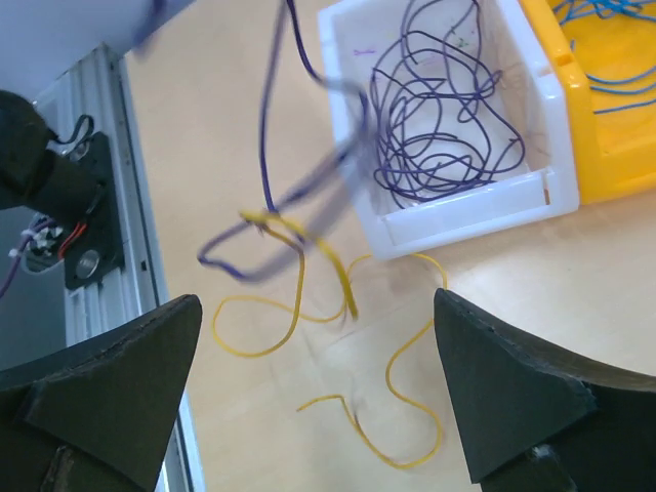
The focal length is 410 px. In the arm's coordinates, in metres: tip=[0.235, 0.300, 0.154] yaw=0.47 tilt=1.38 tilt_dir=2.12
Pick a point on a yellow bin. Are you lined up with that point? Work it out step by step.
Yellow bin: pixel (613, 144)
Spot straight below the gripper: (398, 367)
Error right in the picture ~ 0.136 m
Error up in the picture ~ 0.093 m
Picture right, in the arm's axes = (cos(yaw), sin(yaw)) = (cos(0.47), sin(0.47)) = (0.892, 0.453)
Picture up, in the arm's axes = (-sin(yaw), cos(yaw)) = (-0.453, 0.892)
Move = error right * picture right + error up * picture up = 0.136 * (0.892, 0.453) + 0.093 * (-0.453, 0.892) = (0.079, 0.145) m
New position = tip + move = (0.235, 0.300) + (0.079, 0.145) = (0.314, 0.445) m
Distance to move = sqrt(0.079**2 + 0.145**2) = 0.165 m
Lined up (within 0.02 m)? 0.165 >= 0.02, so no
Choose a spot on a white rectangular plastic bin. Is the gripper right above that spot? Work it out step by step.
White rectangular plastic bin: pixel (359, 30)
Spot straight below the gripper: (398, 367)
Error right in the picture ~ 0.009 m, ignoring height (the point only appears left of the landing spot because of the viewpoint)
Error up in the picture ~ 0.228 m
Picture right, in the arm's axes = (cos(yaw), sin(yaw)) = (cos(0.47), sin(0.47)) = (0.892, 0.453)
Picture up, in the arm's axes = (-sin(yaw), cos(yaw)) = (-0.453, 0.892)
Move = error right * picture right + error up * picture up = 0.009 * (0.892, 0.453) + 0.228 * (-0.453, 0.892) = (-0.095, 0.207) m
New position = tip + move = (0.235, 0.300) + (-0.095, 0.207) = (0.140, 0.507) m
Distance to move = sqrt((-0.095)**2 + 0.207**2) = 0.228 m
Lined up (within 0.02 m)? 0.228 >= 0.02, so no
